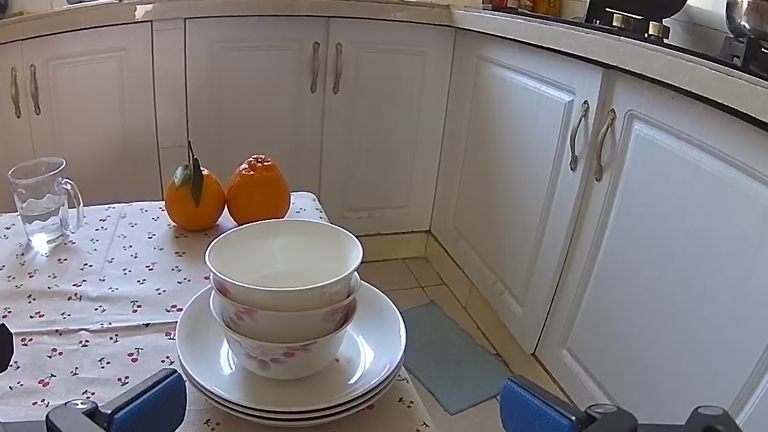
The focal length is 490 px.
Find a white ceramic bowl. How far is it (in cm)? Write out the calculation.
Position in the image: (279, 264)
Edge pixels: (207, 265), (359, 265)
Apparent size = 359 - 207 = 152 px
Real size ≈ 10.9 cm
Distance = focal length × real size / apparent size = 490 × 10.9 / 152 = 35.1 cm
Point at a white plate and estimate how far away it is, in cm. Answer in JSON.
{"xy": [370, 356], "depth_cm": 38.9}
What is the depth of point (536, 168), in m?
1.029
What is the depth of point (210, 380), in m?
0.348
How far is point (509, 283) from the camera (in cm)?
118.9
